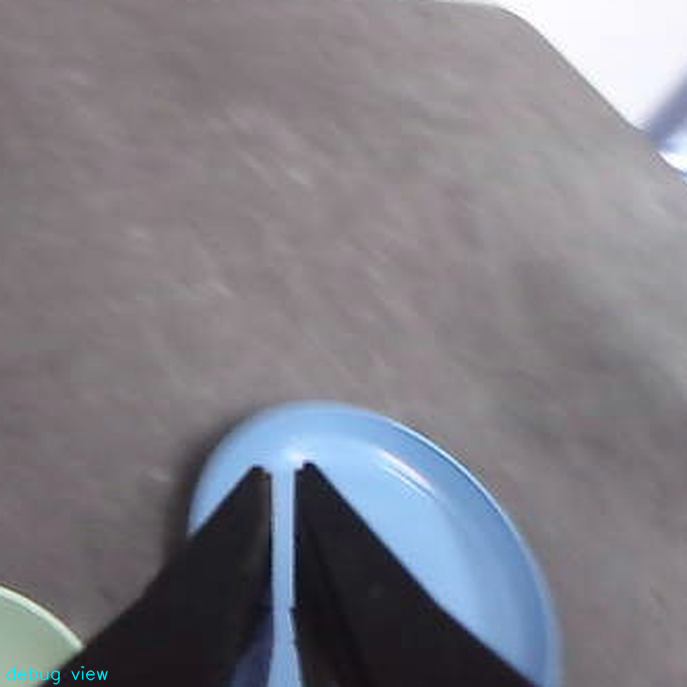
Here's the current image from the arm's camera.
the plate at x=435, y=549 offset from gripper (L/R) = right 8 cm
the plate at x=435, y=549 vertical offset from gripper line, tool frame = down 26 cm
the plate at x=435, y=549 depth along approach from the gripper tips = 33 cm
